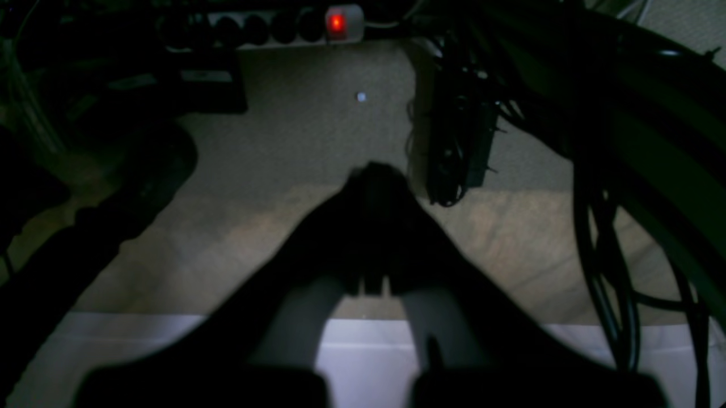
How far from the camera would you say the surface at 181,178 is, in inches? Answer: I'd say 29 in.
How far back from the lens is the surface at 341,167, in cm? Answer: It's 73 cm away.
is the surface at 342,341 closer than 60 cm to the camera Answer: No
